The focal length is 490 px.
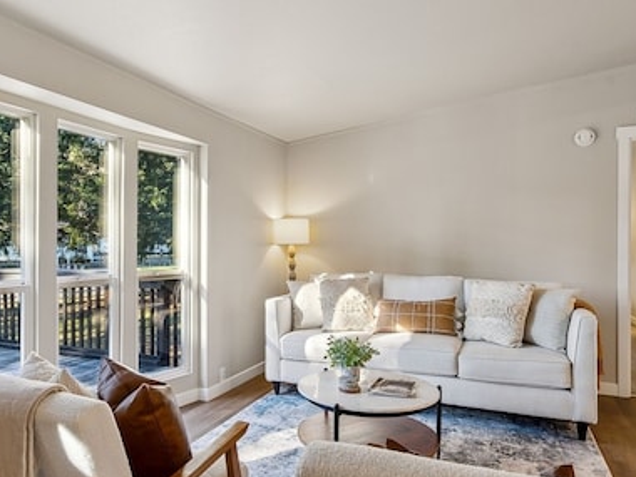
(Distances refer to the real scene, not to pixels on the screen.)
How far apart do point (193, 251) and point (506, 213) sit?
2.82 metres

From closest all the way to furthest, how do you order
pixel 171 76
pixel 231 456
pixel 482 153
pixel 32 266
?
pixel 231 456
pixel 32 266
pixel 171 76
pixel 482 153

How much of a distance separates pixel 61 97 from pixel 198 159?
144 cm

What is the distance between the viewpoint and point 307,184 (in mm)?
5305

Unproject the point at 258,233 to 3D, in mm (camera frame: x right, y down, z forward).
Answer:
(-591, -46, 4736)

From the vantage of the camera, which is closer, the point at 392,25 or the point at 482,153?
the point at 392,25

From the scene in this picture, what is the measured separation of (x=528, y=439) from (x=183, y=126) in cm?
317

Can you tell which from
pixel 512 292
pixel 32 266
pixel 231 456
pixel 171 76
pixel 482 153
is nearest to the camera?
pixel 231 456

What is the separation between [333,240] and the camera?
522 cm

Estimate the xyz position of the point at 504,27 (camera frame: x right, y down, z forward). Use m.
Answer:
(1.13, -1.30, 3.21)

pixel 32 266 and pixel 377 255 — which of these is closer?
pixel 32 266

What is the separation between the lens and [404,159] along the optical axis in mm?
4995

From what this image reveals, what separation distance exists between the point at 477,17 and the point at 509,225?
2.17m

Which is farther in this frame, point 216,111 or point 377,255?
point 377,255

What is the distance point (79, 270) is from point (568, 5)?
3.34 m

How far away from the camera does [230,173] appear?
4256mm

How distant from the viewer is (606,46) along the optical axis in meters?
3.80

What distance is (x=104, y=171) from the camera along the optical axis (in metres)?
3.23

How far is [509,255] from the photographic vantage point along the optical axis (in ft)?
15.3

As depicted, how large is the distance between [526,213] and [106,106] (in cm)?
361

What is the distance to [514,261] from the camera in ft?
15.2

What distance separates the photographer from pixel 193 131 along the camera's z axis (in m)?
3.73

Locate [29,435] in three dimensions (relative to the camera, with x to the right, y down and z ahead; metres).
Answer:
(-0.73, 0.50, 1.16)
